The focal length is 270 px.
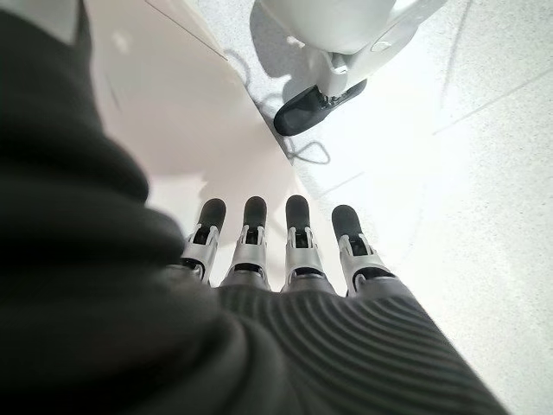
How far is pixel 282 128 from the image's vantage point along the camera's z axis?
0.530 m

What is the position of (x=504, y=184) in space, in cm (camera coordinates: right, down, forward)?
(40.8, -1.3, 46.1)

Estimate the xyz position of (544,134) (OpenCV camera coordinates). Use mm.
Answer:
(450, -91, 435)

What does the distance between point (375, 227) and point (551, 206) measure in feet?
0.859

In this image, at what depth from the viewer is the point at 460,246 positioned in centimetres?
49.5

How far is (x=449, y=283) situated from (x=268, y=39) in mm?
558

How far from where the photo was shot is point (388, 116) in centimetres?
49.0

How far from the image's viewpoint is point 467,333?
511 mm

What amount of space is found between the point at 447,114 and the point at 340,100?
6.88 inches

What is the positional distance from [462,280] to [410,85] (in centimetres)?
36.0

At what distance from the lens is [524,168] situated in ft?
1.474

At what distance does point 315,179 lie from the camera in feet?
1.792

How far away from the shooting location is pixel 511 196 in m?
0.461

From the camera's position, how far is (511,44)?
16.80 inches

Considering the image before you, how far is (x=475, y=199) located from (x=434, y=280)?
0.164 m

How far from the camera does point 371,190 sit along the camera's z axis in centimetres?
52.1

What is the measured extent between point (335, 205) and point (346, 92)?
0.689 feet

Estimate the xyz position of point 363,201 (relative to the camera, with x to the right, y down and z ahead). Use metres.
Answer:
(0.205, 0.017, 0.528)
